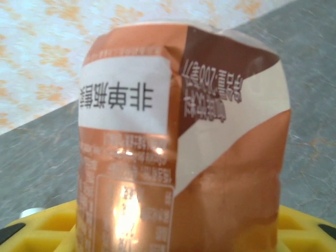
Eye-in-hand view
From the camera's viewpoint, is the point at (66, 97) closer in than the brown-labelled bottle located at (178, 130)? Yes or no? no
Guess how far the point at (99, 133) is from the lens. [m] 0.053 m
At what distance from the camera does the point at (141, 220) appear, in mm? 47 mm
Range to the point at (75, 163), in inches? 13.7 in
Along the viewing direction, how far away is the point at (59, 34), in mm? 335 mm
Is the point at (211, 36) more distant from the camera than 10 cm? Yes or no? no
